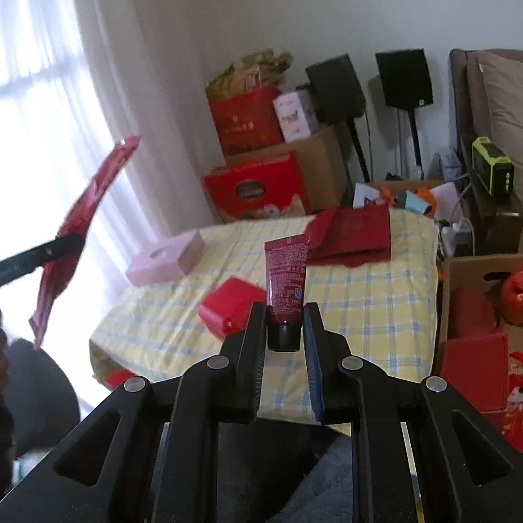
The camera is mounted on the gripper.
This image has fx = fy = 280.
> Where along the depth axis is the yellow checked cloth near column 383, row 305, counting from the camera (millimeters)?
Approx. 326 mm
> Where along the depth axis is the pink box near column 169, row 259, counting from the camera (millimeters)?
Approx. 527 mm
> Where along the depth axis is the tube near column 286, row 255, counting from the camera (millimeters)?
Approx. 136 mm
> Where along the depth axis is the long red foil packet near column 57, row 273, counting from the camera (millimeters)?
Approx. 191 mm
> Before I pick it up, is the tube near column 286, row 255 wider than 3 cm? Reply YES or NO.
NO
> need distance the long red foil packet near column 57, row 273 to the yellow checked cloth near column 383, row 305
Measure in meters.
Approx. 0.366 m
